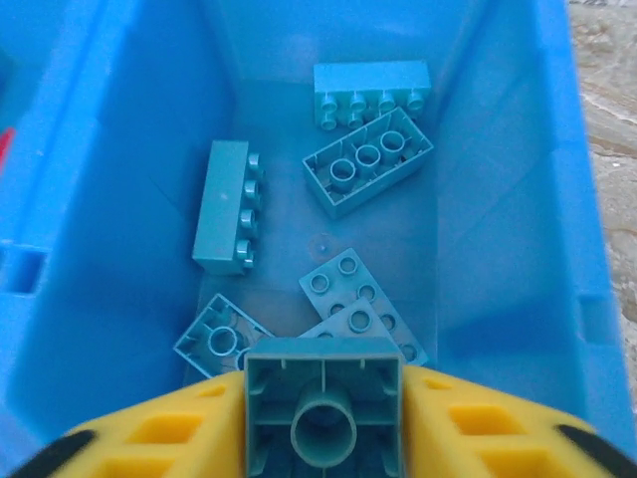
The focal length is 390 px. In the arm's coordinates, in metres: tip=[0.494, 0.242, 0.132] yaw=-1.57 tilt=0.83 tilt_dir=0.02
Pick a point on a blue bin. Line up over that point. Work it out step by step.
Blue bin: pixel (483, 248)
Where the gripper would land: (324, 386)
Error right in the picture ≈ 0.061 m
Error up in the picture ≈ 0.049 m
Picture right, in the arm's axes = (cos(yaw), sin(yaw)) = (cos(-1.57), sin(-1.57)) = (0.001, -1.000)
Picture up, in the arm's axes = (-sin(yaw), cos(yaw)) = (1.000, 0.001)
Move = error right × picture right + error up × picture up = 0.061 × (0.001, -1.000) + 0.049 × (1.000, 0.001) = (0.049, -0.061) m
Goal = tip + move = (0.494, 0.242) + (0.049, -0.061) = (0.543, 0.181) m
Distance to move = √(0.049² + (-0.061)²) = 0.078 m
Already lined up (within 0.02 m)? 0.078 ≥ 0.02, so no
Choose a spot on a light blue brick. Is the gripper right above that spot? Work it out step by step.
Light blue brick: pixel (354, 94)
Where the gripper would land: (324, 386)
Error right in the picture ≈ 0.019 m
Error up in the picture ≈ 0.149 m
Picture right, in the arm's axes = (cos(yaw), sin(yaw)) = (cos(-1.57), sin(-1.57)) = (0.001, -1.000)
Picture up, in the arm's axes = (-sin(yaw), cos(yaw)) = (1.000, 0.001)
Move = error right × picture right + error up × picture up = 0.019 × (0.001, -1.000) + 0.149 × (1.000, 0.001) = (0.149, -0.019) m
Goal = tip + move = (0.494, 0.242) + (0.149, -0.019) = (0.643, 0.223) m
Distance to move = √(0.149² + (-0.019)²) = 0.150 m
Lined up (within 0.02 m)? 0.150 ≥ 0.02, so no
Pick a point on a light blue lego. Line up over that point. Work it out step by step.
Light blue lego: pixel (352, 169)
Where the gripper would land: (324, 386)
Error right in the picture ≈ 0.016 m
Error up in the picture ≈ 0.108 m
Picture right, in the arm's axes = (cos(yaw), sin(yaw)) = (cos(-1.57), sin(-1.57)) = (0.001, -1.000)
Picture up, in the arm's axes = (-sin(yaw), cos(yaw)) = (1.000, 0.001)
Move = error right × picture right + error up × picture up = 0.016 × (0.001, -1.000) + 0.108 × (1.000, 0.001) = (0.108, -0.016) m
Goal = tip + move = (0.494, 0.242) + (0.108, -0.016) = (0.602, 0.226) m
Distance to move = √(0.108² + (-0.016)²) = 0.109 m
Already lined up (within 0.02 m)? 0.109 ≥ 0.02, so no
